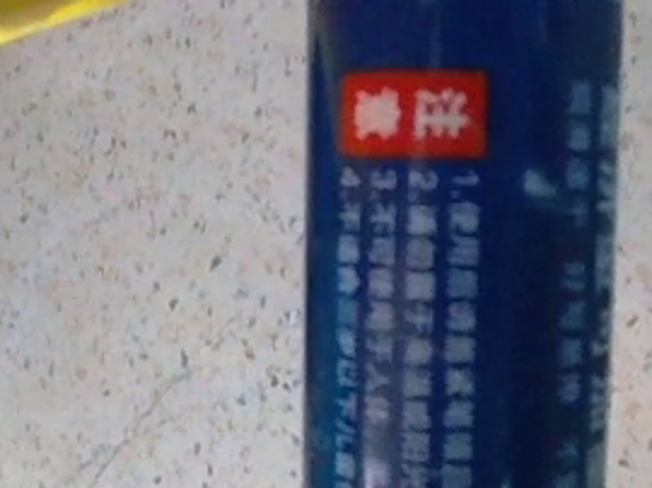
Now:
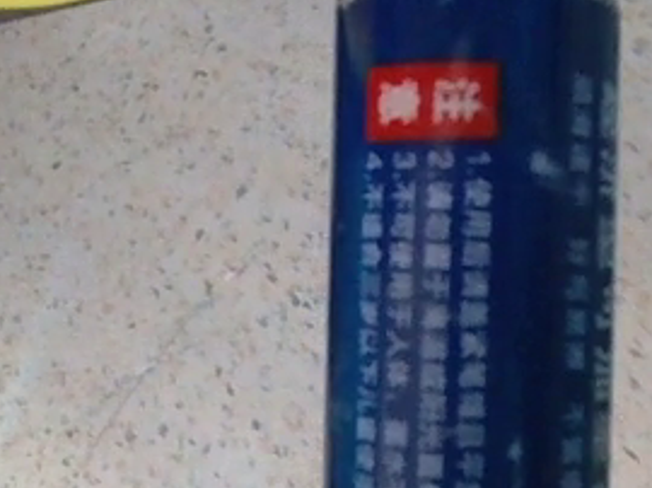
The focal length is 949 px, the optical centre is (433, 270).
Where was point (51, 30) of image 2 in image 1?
[14, 73]
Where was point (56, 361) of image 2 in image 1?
[30, 424]
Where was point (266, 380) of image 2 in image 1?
[246, 461]
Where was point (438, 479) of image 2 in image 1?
moved
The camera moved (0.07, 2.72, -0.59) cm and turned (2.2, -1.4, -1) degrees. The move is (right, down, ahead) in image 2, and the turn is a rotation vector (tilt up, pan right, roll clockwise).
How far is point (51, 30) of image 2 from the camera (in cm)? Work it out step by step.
Same point in image 1: (14, 73)
Lens distortion: small
Without the rotation = (14, 73) rotated by (-2.2, 1.4, 1) degrees = (47, 106)
Disparity in y = 106 − 30 = 76 px
Pixels from centre = 106 − 270 = -164 px
Depth = (focal length × move down − pixels from centre × move ahead) / disparity = (949 × 2.72 − (-164) × (-0.59)) / 76 = (2581.28 − 96.76) / 76 = 2484.52 / 76 = 32.7 cm
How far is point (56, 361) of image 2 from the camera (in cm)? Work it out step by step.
Same point in image 1: (30, 424)
Lens distortion: small
Without the rotation = (30, 424) rotated by (-2.2, 1.4, 1) degrees = (52, 453)
Disparity in y = 453 − 361 = 92 px
Pixels from centre = 453 − 270 = 183 px
Depth = (focal length × move down − pixels from centre × move ahead) / disparity = (949 × 2.72 − 183 × (-0.59)) / 92 = (2581.28 − (-107.97)) / 92 = 2689.25 / 92 = 29.2 cm
